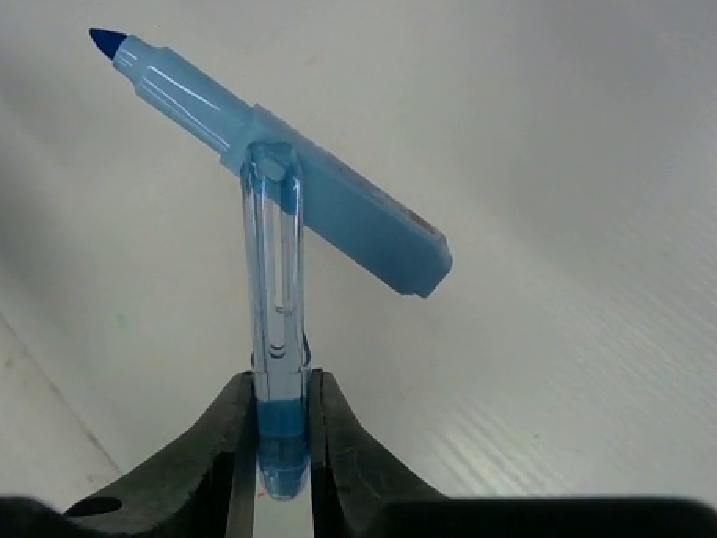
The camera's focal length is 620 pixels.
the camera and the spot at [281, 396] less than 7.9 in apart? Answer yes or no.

Yes

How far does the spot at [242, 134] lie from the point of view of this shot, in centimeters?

11.9 cm

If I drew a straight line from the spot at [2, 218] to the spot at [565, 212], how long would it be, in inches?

13.7 in

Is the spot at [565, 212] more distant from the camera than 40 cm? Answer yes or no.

No

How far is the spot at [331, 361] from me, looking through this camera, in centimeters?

29.9 cm

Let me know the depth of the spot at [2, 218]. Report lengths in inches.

15.5 in

